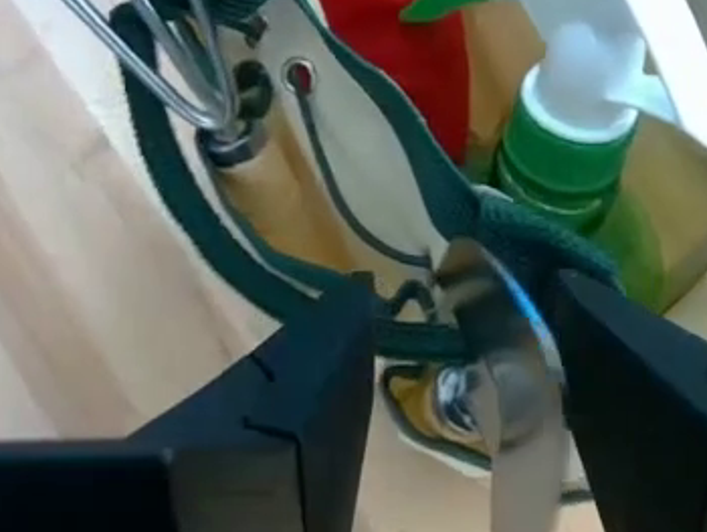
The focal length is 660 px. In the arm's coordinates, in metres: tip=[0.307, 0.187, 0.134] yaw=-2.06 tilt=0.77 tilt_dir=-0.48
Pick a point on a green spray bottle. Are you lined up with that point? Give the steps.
Green spray bottle: at (580, 136)
Spot straight below the gripper: (476, 301)
Offset right in the picture ~ 0.028 m
Offset up in the picture ~ 0.044 m
Picture right, in the arm's axes = (cos(yaw), sin(yaw)) = (cos(-2.06), sin(-2.06)) = (-0.470, -0.883)
Picture up, in the arm's axes = (-sin(yaw), cos(yaw)) = (0.883, -0.470)
Move = offset right * picture right + offset up * picture up = 0.028 * (-0.470, -0.883) + 0.044 * (0.883, -0.470) = (0.026, -0.045) m
Goal = tip + move = (0.307, 0.187) + (0.026, -0.045) = (0.333, 0.142) m
Length of the move = sqrt(0.026**2 + (-0.045)**2) = 0.052 m
Lined up (within 0.02 m)? 0.052 >= 0.02, so no
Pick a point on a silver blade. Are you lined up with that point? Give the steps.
Silver blade: at (501, 419)
Spot straight below the gripper: (476, 301)
Offset right in the picture ~ 0.004 m
Offset up in the picture ~ -0.018 m
Picture right, in the arm's axes = (cos(yaw), sin(yaw)) = (cos(-2.06), sin(-2.06)) = (-0.470, -0.883)
Picture up, in the arm's axes = (-sin(yaw), cos(yaw)) = (0.883, -0.470)
Move = offset right * picture right + offset up * picture up = 0.004 * (-0.470, -0.883) + (-0.018) * (0.883, -0.470) = (-0.018, 0.005) m
Goal = tip + move = (0.307, 0.187) + (-0.018, 0.005) = (0.289, 0.192) m
Length of the move = sqrt((-0.018)**2 + 0.005**2) = 0.019 m
Lined up (within 0.02 m)? 0.019 < 0.02, so yes
